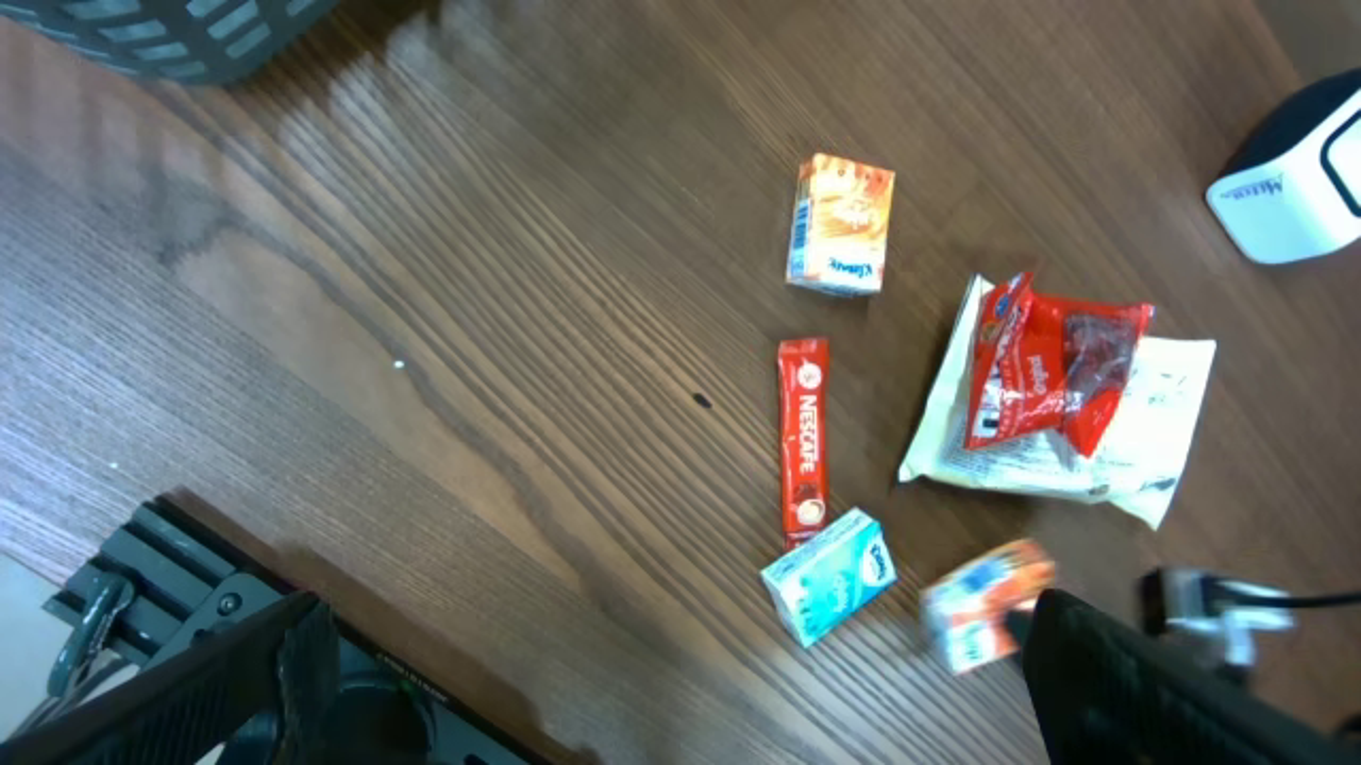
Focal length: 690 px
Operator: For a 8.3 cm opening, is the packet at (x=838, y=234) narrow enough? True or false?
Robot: True
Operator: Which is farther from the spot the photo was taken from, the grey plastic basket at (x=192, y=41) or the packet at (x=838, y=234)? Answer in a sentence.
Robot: For the grey plastic basket at (x=192, y=41) versus the packet at (x=838, y=234), the deeper object is the packet.
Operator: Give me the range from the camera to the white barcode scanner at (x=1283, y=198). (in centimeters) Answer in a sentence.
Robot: From the lens, the white barcode scanner at (x=1283, y=198) is about 47.7 cm away.
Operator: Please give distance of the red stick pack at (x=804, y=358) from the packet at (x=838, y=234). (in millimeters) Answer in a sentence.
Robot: Between the red stick pack at (x=804, y=358) and the packet at (x=838, y=234), the distance is 74 mm.
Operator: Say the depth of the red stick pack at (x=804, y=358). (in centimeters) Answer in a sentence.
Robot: The red stick pack at (x=804, y=358) is at a depth of 41.3 cm.
